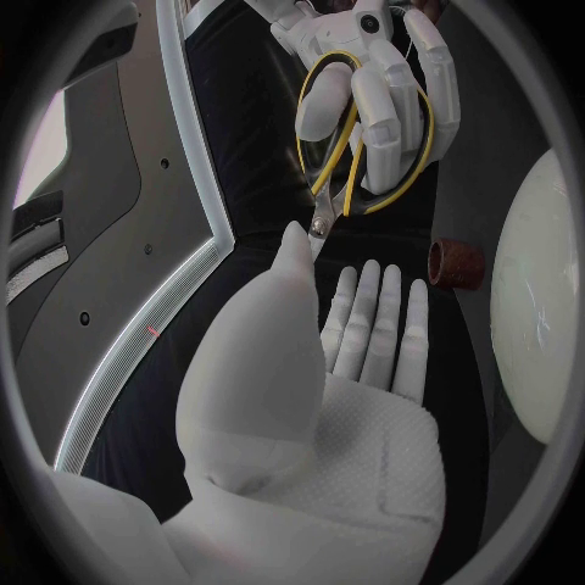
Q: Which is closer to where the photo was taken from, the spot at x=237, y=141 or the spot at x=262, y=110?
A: Pretty sure it's the spot at x=262, y=110.
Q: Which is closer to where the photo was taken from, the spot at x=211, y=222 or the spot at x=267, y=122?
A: Pretty sure it's the spot at x=267, y=122.
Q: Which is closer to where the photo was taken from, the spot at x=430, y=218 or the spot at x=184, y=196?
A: Pretty sure it's the spot at x=430, y=218.
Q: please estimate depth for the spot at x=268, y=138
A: I'd estimate 99.9 cm.
